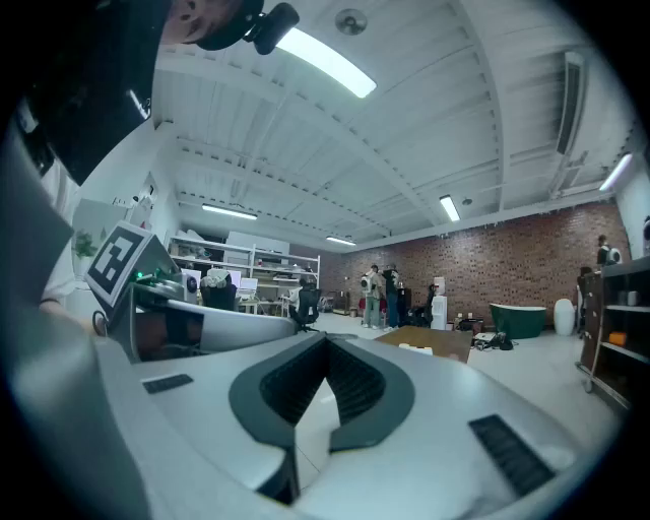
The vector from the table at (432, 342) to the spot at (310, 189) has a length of 2.93 m.
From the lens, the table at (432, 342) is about 0.78 m away.
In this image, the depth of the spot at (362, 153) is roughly 1.69 m.
